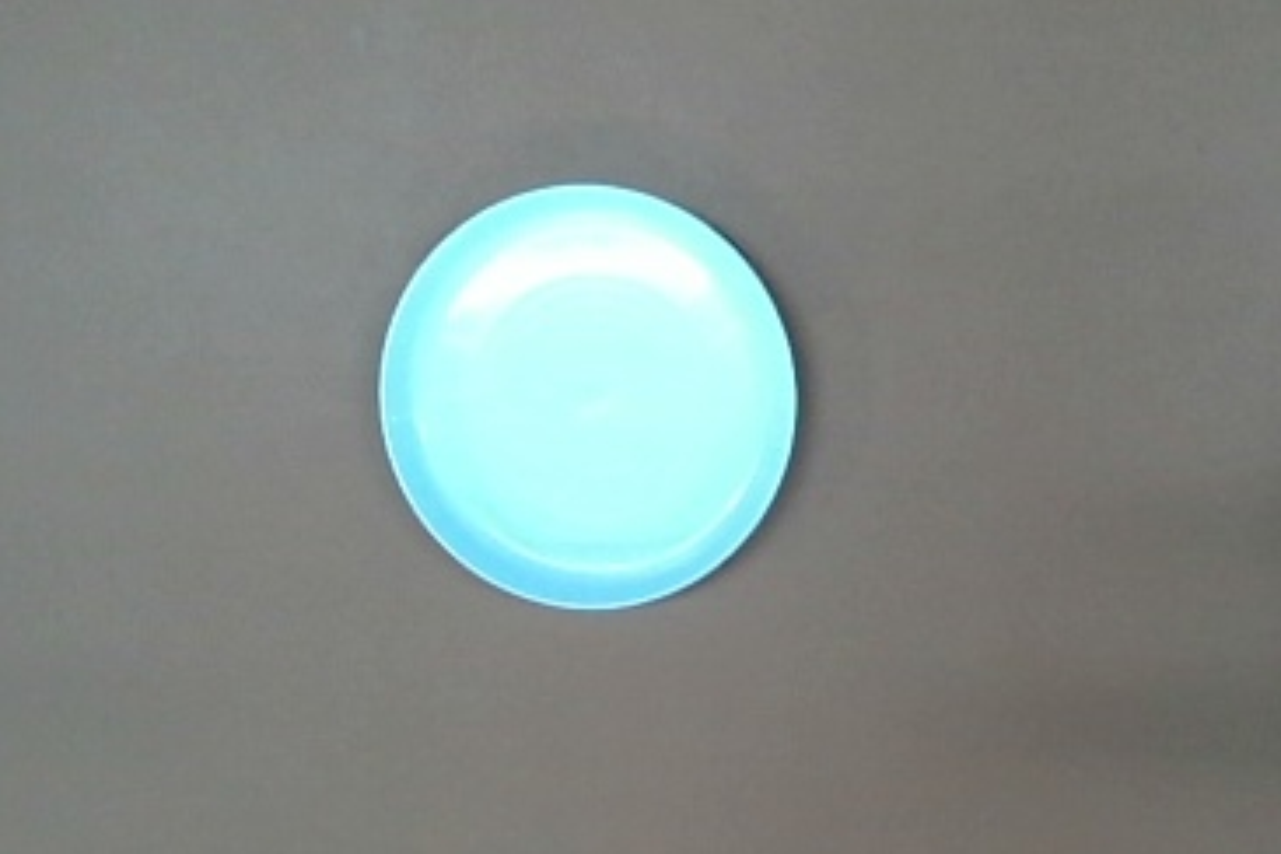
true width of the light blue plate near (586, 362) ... 7.3in
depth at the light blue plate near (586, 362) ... 23.8in
